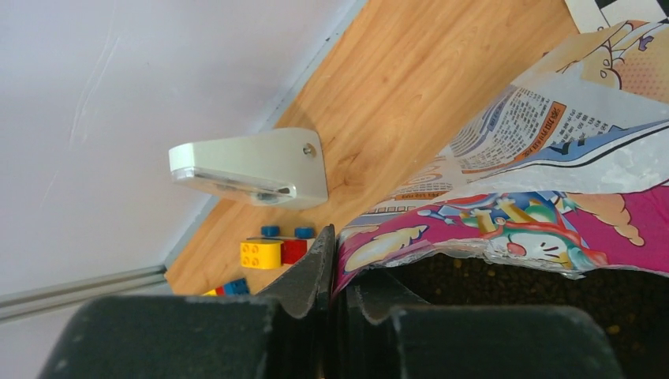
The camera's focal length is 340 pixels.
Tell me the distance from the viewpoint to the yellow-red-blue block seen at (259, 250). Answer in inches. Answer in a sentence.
Seen from the camera, the yellow-red-blue block seen at (259, 250) lies at a depth of 17 in.
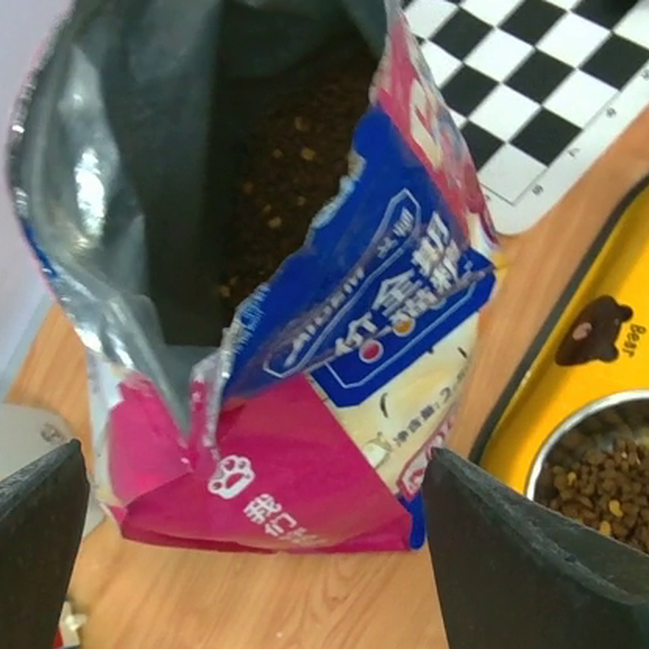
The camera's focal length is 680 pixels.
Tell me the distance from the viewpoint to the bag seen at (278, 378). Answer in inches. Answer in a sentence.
Seen from the camera, the bag seen at (278, 378) lies at a depth of 9 in.
